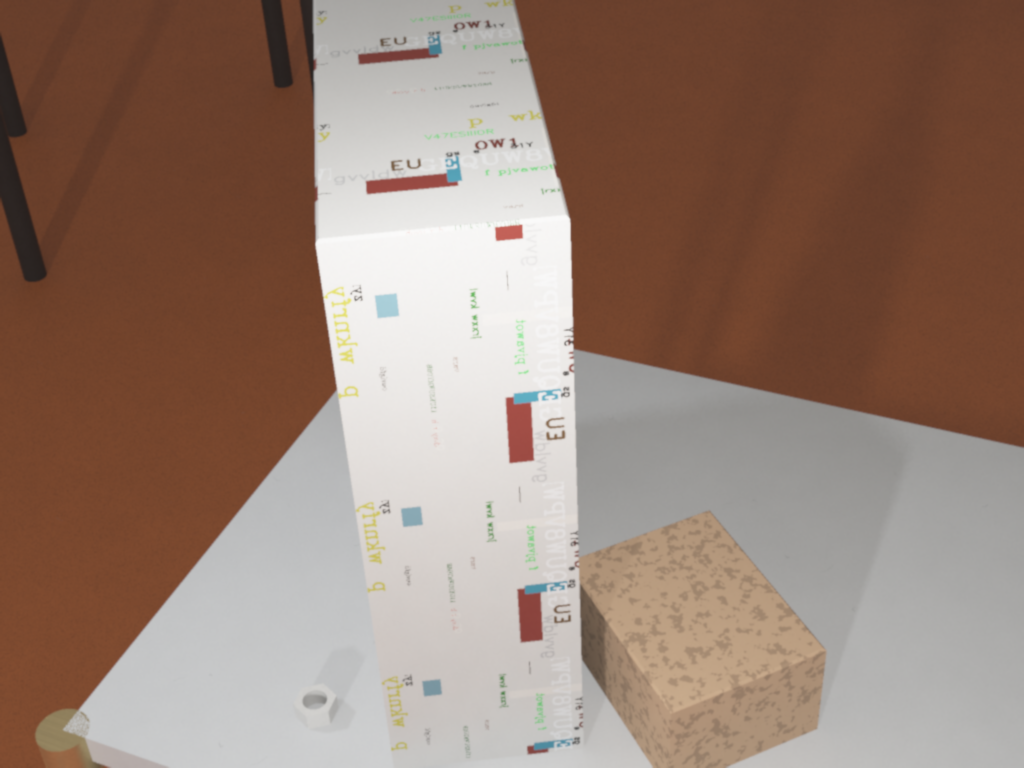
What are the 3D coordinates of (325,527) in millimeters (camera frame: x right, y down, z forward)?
(-72, 56, 597)

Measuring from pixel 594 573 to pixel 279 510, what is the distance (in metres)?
0.150

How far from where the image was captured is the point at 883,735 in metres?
0.507

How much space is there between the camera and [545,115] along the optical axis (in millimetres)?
2128

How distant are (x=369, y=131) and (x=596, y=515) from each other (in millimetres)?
225

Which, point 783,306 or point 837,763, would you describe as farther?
point 783,306

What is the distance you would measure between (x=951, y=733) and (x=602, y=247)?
138.7 cm

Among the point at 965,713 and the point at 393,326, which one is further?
the point at 965,713

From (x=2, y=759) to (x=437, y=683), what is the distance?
36.93 inches

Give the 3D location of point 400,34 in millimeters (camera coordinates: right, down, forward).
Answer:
(-34, -105, 464)

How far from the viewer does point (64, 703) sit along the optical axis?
52.79 inches

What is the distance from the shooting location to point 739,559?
517 mm

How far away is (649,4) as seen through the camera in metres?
2.391

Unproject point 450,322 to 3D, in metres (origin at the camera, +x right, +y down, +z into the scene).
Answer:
(-0.016, -0.016, 0.395)

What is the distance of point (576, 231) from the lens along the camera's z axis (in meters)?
1.894

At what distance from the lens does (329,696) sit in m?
0.522

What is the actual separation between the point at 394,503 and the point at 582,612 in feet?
0.374

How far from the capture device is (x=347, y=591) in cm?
56.9

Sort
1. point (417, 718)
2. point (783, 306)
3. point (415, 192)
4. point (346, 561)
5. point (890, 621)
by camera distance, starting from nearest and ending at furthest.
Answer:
point (415, 192)
point (417, 718)
point (890, 621)
point (346, 561)
point (783, 306)

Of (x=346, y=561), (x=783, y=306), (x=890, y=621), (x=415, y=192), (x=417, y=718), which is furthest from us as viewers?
(x=783, y=306)

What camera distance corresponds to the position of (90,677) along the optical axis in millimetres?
1363

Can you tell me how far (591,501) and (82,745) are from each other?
208 millimetres

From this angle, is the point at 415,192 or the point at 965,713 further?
the point at 965,713
